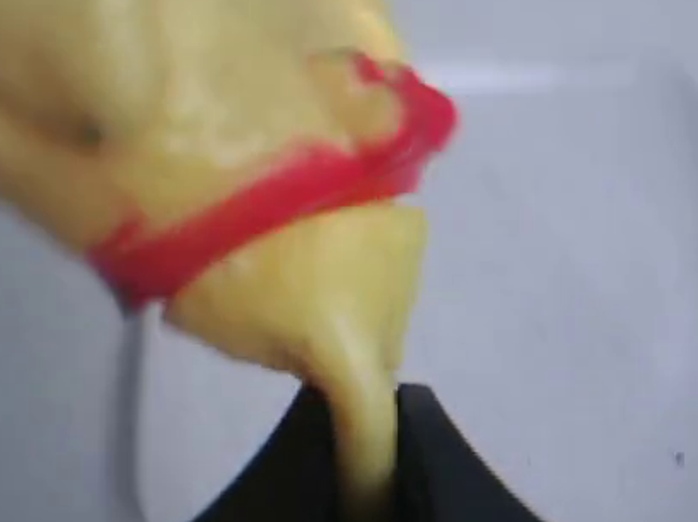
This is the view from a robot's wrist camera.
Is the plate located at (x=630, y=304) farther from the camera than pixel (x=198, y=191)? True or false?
true

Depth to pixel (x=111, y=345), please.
31.8 centimeters

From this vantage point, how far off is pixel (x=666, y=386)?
31.7 centimeters

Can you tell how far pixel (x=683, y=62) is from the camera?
38.1 centimeters

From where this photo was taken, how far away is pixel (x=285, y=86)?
10.0 centimeters

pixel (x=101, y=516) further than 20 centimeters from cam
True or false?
true

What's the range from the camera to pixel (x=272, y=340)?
10.0 centimeters

